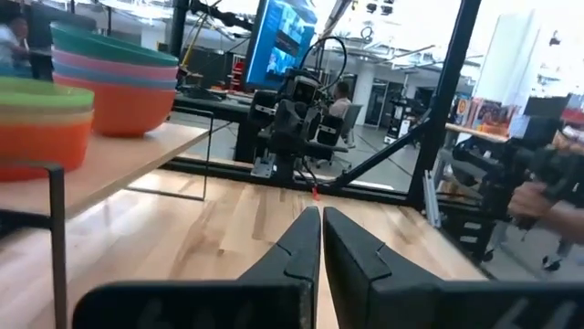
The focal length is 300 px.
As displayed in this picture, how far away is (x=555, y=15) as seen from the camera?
327.2 cm

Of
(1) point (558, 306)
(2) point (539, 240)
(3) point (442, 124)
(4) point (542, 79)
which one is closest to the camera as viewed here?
(1) point (558, 306)

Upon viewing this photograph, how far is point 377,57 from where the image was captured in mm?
4397

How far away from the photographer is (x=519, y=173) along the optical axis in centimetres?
76.5

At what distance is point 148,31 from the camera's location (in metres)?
4.191

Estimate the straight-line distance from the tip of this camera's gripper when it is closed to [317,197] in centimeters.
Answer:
63.7

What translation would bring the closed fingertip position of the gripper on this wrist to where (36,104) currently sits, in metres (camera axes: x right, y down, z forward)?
(-0.203, -0.066, 0.108)

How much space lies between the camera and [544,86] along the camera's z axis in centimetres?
341.1

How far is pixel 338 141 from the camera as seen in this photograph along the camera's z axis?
62.6 centimetres

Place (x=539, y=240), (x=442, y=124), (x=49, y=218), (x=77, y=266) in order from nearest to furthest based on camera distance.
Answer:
(x=49, y=218)
(x=77, y=266)
(x=442, y=124)
(x=539, y=240)

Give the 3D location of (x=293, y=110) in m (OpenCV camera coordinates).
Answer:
(-0.002, -0.108, 0.558)

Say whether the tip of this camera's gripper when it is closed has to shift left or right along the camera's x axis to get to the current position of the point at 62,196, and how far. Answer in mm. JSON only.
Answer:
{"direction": "left", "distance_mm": 162}

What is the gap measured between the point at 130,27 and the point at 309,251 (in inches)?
203.77

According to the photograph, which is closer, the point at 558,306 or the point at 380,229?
the point at 558,306

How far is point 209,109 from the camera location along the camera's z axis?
3.776 feet

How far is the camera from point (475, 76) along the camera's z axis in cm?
368.4

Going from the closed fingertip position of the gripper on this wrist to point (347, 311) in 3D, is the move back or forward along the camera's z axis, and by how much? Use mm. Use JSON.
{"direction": "back", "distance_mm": 34}

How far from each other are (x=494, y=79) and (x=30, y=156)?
14.383ft

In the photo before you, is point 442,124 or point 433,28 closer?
point 442,124

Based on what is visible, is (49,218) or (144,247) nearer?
(49,218)

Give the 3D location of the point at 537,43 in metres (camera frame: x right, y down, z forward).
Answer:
(2.785, -1.425, 3.358)

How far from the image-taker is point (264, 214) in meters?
0.599

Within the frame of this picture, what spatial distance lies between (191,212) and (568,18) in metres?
4.525

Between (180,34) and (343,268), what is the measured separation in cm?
130.4

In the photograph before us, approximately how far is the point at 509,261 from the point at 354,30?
3.506 m

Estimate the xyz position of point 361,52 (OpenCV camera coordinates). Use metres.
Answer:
(1.008, -1.721, 4.415)

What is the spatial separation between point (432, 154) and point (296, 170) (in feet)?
1.172
